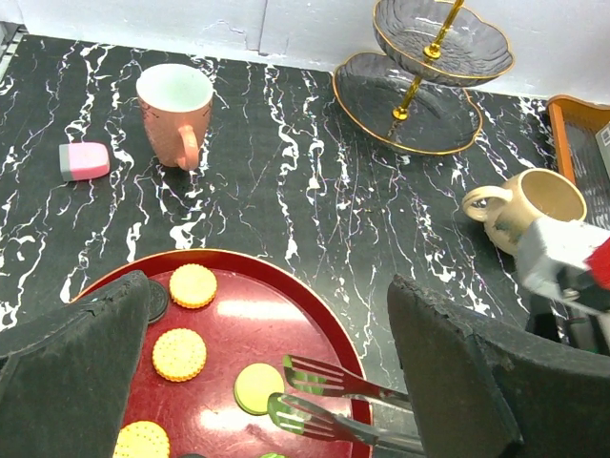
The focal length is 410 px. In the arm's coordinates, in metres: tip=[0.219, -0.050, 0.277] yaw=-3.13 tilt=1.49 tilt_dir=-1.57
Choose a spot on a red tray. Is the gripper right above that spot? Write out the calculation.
Red tray: at (265, 320)
Where the gripper would land: (215, 422)
Gap right in the picture: about 0.043 m
Gap up in the picture: about 0.100 m
Picture right, in the arm's axes = (cos(yaw), sin(yaw)) = (cos(-3.13), sin(-3.13)) = (-1.000, -0.012)
Picture up, in the arm's axes = (-sin(yaw), cos(yaw)) = (0.012, -1.000)
Move = gap right * picture right + gap up * picture up = 0.043 * (-1.000, -0.012) + 0.100 * (0.012, -1.000) = (-0.042, -0.101) m
New position = tip + move = (0.219, -0.050) + (-0.042, -0.101) = (0.177, -0.151) m
Length of the move = sqrt((-0.042)^2 + (-0.101)^2) = 0.109 m
Lined up (within 0.02 m)? 0.109 >= 0.02, so no
